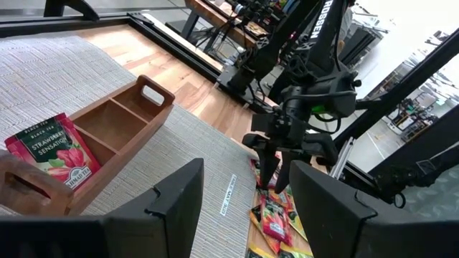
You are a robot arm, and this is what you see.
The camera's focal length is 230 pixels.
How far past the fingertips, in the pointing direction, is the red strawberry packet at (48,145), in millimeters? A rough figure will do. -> 109
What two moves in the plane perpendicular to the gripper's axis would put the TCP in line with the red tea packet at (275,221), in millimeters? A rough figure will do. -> right by 64, then down by 224
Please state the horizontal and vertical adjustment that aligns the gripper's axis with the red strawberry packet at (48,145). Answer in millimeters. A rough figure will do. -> left by 189, then down by 35
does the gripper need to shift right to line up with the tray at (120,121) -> No.
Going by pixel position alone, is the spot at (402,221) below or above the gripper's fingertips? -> Below.
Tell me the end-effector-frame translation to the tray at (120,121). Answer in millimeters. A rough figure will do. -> left by 175, then down by 48, then forward by 228
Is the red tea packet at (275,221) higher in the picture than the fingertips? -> No.
